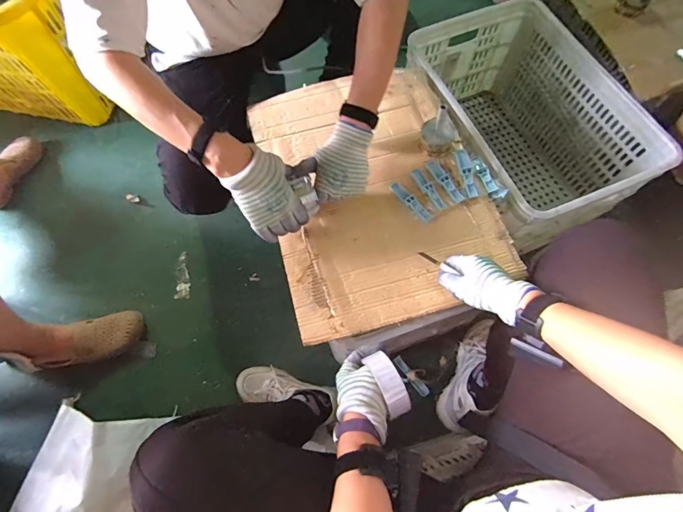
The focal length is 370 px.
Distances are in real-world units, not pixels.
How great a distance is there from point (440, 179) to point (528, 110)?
0.625 m

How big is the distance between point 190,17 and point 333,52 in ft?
1.143

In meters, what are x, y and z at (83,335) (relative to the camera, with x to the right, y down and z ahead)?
(-0.563, 0.172, 0.795)

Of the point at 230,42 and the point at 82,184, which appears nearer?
the point at 230,42

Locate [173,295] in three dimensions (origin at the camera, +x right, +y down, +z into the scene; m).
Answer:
(-0.417, 0.097, 0.910)

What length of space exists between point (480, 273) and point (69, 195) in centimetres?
111.0

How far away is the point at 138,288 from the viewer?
91.0cm

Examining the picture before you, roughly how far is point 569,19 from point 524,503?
127.5 centimetres

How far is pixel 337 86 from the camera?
0.784m

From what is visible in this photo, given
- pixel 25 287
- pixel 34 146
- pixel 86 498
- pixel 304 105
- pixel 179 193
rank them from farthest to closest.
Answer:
1. pixel 34 146
2. pixel 25 287
3. pixel 304 105
4. pixel 179 193
5. pixel 86 498

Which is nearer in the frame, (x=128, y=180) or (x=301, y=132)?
(x=301, y=132)

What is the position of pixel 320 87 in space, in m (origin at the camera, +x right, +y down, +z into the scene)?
(-0.047, -0.358, 0.785)

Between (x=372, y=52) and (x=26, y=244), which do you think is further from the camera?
(x=26, y=244)

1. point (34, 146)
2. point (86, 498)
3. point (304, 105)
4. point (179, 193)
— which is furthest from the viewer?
point (34, 146)

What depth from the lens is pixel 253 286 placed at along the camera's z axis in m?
0.927

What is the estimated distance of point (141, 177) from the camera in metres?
1.025

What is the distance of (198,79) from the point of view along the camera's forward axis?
0.794 meters

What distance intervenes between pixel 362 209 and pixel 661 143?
0.702 m

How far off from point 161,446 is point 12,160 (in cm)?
102.5

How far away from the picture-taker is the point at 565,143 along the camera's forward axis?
104.3 cm

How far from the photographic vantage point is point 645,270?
1.710ft

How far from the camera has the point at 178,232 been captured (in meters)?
0.974

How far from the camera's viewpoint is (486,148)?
2.433 feet
